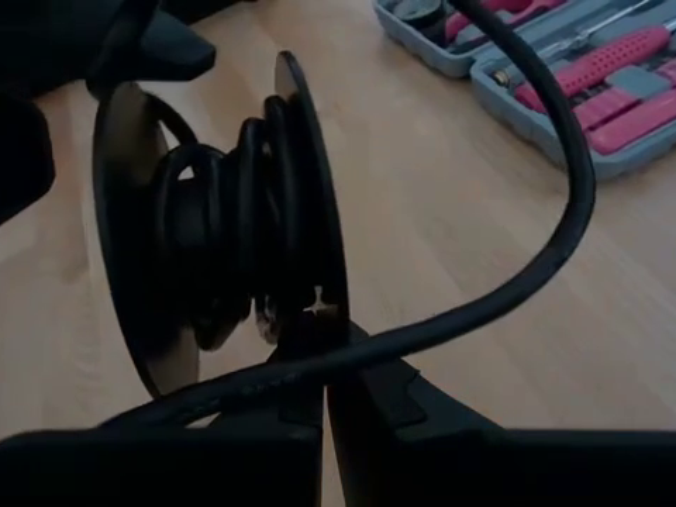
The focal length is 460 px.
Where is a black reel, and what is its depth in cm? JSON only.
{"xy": [218, 220], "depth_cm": 10.1}
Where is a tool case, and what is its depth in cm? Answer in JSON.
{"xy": [658, 103], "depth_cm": 26.5}
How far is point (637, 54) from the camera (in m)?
0.29
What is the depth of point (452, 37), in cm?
35.9
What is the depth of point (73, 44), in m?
0.09
